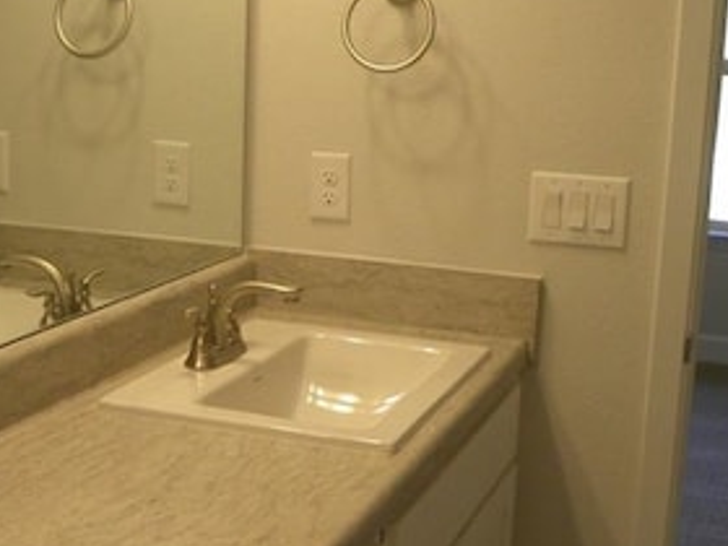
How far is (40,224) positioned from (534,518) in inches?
40.2

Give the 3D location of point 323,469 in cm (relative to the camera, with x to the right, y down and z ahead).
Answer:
(-5, 24, 155)

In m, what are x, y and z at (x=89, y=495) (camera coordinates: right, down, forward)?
(-0.31, 0.25, 1.44)

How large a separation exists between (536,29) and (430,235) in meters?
0.39

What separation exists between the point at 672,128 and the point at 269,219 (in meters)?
0.73

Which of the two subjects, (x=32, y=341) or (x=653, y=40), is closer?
(x=32, y=341)

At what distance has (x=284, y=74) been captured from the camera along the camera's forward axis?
230 centimetres

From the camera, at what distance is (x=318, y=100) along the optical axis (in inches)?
90.0

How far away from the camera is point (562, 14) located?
2.14 metres

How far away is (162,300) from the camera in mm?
2091

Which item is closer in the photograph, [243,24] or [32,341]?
[32,341]

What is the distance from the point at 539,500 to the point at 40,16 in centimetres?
118

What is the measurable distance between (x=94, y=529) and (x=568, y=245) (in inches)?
43.5

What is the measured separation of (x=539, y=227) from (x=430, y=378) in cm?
39

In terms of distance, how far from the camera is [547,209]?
86.3 inches

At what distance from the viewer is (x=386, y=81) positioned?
2.24 metres

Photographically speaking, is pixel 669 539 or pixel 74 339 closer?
pixel 74 339

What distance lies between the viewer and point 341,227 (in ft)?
7.60

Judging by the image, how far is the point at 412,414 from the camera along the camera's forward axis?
68.5 inches

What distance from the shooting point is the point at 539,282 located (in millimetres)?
2218

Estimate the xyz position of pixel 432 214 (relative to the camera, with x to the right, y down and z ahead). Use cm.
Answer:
(12, -10, 226)
